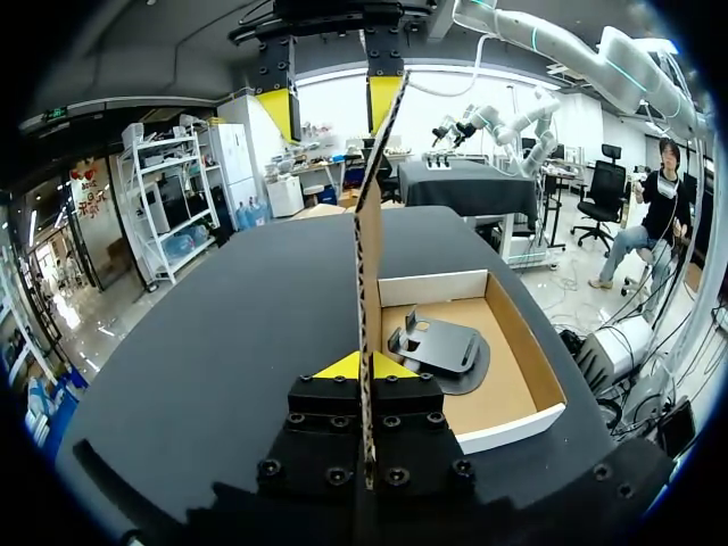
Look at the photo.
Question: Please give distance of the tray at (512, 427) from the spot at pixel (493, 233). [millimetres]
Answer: 1697mm

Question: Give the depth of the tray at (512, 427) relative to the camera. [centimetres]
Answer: 10.6cm

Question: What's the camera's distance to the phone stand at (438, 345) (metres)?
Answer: 0.207m

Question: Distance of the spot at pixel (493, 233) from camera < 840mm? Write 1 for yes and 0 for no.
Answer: 0

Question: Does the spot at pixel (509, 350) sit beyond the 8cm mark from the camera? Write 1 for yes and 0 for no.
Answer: 1

